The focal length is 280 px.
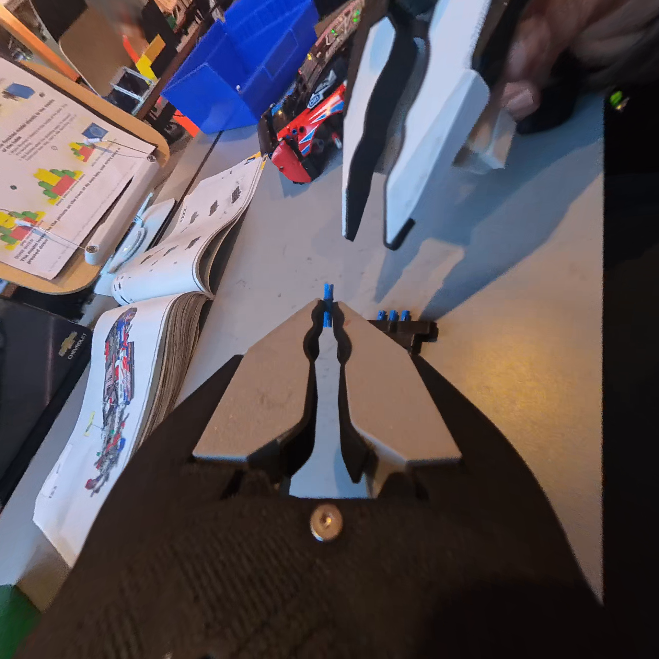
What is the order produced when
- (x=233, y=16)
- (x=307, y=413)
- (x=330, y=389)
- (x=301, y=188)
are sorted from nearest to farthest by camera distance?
(x=307, y=413) → (x=330, y=389) → (x=301, y=188) → (x=233, y=16)

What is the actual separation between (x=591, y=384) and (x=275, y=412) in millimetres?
131

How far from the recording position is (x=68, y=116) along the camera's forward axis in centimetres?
43.8

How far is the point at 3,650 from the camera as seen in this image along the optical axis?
0.187 m

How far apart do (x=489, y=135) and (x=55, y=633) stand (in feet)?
0.633

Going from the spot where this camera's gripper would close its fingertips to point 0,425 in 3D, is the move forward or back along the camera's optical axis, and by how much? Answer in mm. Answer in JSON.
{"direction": "forward", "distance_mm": 257}

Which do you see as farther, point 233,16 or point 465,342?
point 233,16

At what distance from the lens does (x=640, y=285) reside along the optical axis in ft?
0.406

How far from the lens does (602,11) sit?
124 mm

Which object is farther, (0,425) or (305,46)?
(305,46)

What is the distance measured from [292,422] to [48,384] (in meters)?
0.577

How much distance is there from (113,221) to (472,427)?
539 mm

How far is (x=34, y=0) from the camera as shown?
1.140m

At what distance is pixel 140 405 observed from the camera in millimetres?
253

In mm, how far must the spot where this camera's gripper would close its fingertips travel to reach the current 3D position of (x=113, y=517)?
119

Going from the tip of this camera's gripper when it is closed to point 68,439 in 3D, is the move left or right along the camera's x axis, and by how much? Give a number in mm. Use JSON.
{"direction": "left", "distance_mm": 337}

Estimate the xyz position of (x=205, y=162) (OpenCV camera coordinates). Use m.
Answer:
(-0.250, -0.337, 0.558)

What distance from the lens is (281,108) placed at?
30.8 centimetres

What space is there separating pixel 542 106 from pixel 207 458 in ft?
0.814

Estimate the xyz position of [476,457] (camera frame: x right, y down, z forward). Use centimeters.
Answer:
(3.4, 3.0, 6.4)

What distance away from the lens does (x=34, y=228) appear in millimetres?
390

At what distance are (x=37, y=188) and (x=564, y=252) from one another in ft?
2.046

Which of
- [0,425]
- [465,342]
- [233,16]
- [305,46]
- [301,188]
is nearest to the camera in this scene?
[465,342]

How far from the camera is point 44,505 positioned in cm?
30.8

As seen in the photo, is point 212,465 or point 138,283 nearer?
point 212,465

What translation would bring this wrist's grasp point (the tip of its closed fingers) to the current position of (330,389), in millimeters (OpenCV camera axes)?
(1, 54, 30)

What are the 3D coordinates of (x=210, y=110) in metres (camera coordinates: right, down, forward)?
(-0.226, -0.418, 0.528)
